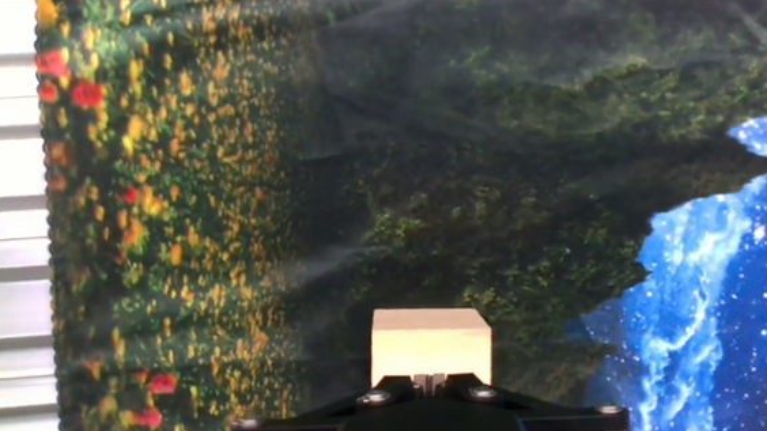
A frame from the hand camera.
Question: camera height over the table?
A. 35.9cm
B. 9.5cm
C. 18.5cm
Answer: A

